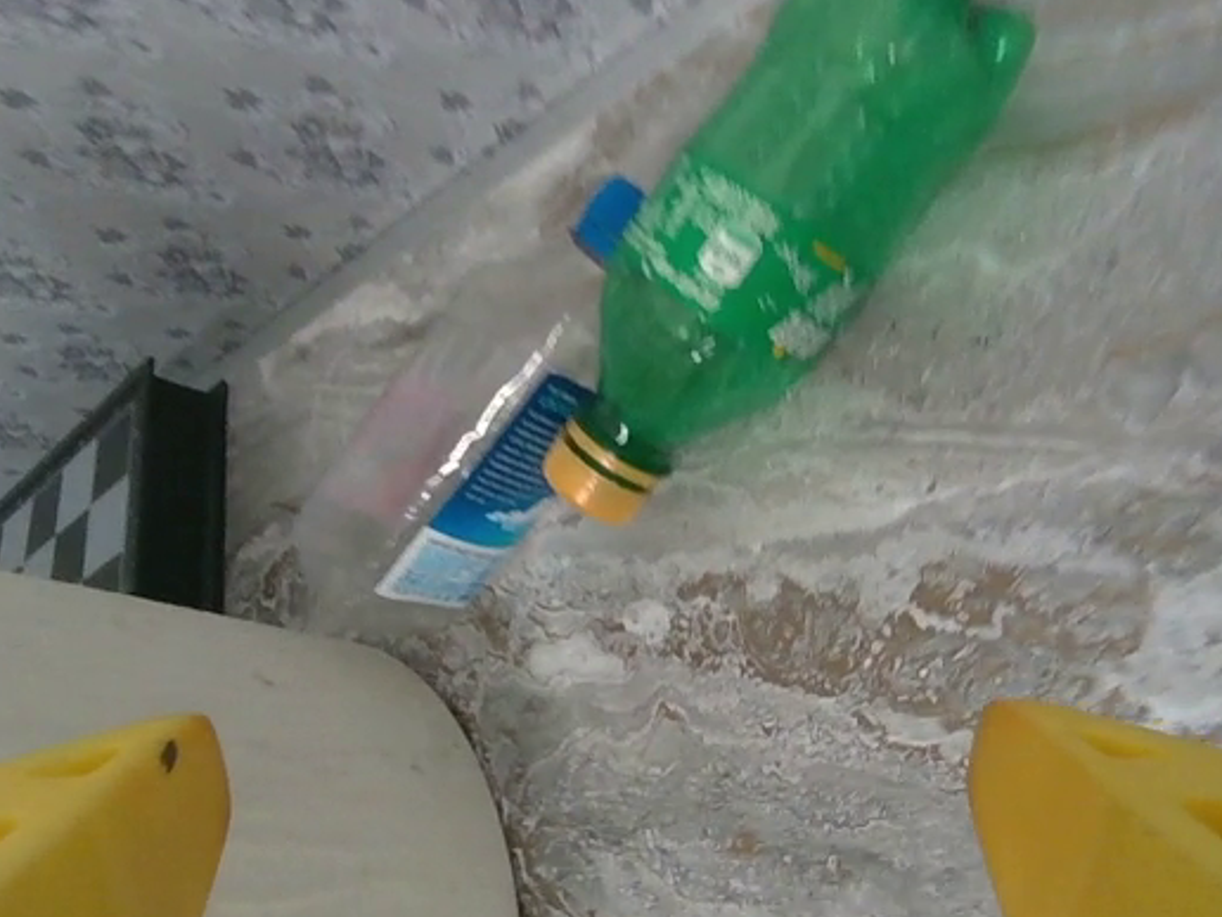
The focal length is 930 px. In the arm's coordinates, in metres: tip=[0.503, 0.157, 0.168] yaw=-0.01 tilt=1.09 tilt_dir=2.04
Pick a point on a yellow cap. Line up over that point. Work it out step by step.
Yellow cap: at (588, 475)
Where the gripper would land: (1063, 796)
Offset right in the image ≈ -0.088 m
Offset up in the image ≈ 0.084 m
Image right, in the arm's axes = (cos(yaw), sin(yaw)) = (cos(-0.01), sin(-0.01)) = (1.000, -0.010)
Image up, in the arm's axes = (-sin(yaw), cos(yaw)) = (0.010, 1.000)
Move = offset right * image right + offset up * image up = -0.088 * (1.000, -0.010) + 0.084 * (0.010, 1.000) = (-0.087, 0.085) m
New position = tip + move = (0.503, 0.157) + (-0.087, 0.085) = (0.416, 0.242) m
Distance to move = sqrt((-0.087)^2 + 0.085^2) = 0.122 m
Lined up before the move (within 0.02 m)? 0.122 >= 0.02, so no
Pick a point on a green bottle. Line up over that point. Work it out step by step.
Green bottle: at (882, 72)
Where the gripper would land: (1063, 796)
Offset right in the image ≈ 0.015 m (as if seen from straight overhead; perspective puts the point's pixel left of the landing spot)
Offset up in the image ≈ 0.149 m
Image right, in the arm's axes = (cos(yaw), sin(yaw)) = (cos(-0.01), sin(-0.01)) = (1.000, -0.010)
Image up, in the arm's axes = (-sin(yaw), cos(yaw)) = (0.010, 1.000)
Move = offset right * image right + offset up * image up = 0.015 * (1.000, -0.010) + 0.149 * (0.010, 1.000) = (0.016, 0.149) m
New position = tip + move = (0.503, 0.157) + (0.016, 0.149) = (0.519, 0.306) m
Distance to move = sqrt(0.016^2 + 0.149^2) = 0.150 m
Lined up before the move (within 0.02 m)? 0.150 >= 0.02, so no
